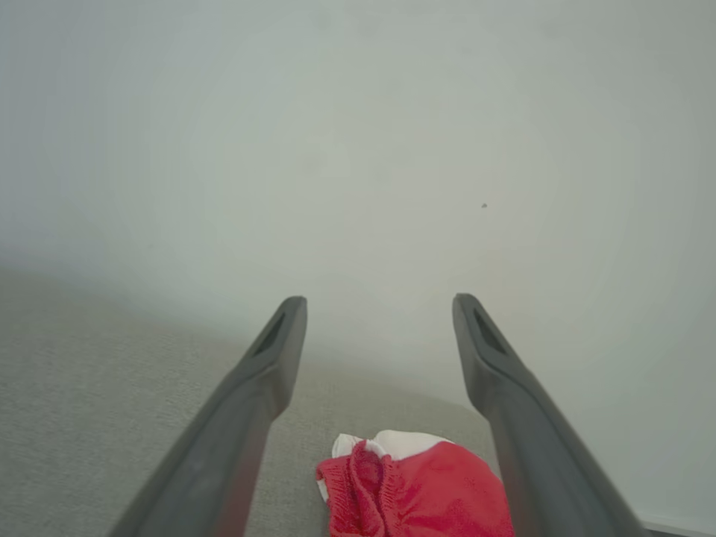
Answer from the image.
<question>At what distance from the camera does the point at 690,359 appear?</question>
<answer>48.6 cm</answer>
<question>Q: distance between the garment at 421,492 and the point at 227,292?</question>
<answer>37.2 cm</answer>
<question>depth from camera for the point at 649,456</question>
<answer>56.1 cm</answer>
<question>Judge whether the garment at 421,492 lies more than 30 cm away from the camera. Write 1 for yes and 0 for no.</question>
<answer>0</answer>
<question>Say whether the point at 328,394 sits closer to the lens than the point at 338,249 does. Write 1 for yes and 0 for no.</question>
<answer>1</answer>
